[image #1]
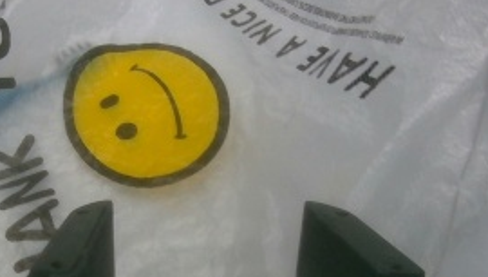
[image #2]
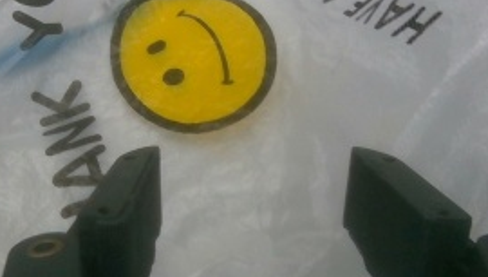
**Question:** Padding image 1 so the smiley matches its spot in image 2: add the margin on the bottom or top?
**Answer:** Bottom

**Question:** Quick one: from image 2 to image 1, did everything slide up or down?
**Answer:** Down

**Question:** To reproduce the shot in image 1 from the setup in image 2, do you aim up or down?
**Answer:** Up

